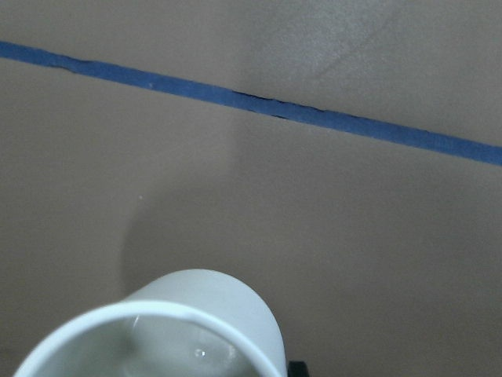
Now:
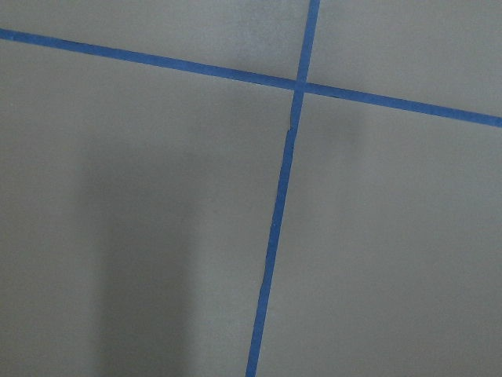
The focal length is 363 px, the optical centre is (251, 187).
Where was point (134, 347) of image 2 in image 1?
out of view
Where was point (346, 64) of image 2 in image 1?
out of view
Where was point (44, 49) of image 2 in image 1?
[205, 107]
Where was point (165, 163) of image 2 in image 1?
[408, 324]
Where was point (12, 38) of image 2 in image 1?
[152, 86]
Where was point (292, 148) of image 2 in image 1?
out of view
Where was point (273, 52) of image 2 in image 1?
out of view
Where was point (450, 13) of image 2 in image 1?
out of view
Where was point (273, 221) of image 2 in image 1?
out of view
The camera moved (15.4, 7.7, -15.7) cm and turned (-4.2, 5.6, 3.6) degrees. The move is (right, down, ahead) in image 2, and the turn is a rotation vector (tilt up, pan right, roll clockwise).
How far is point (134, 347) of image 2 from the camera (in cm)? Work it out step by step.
Same point in image 1: out of view, so can't triangulate
Depth ≈ 36.5 cm
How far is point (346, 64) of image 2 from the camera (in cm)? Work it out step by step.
Same point in image 1: out of view, so can't triangulate
Depth ≈ 36.5 cm
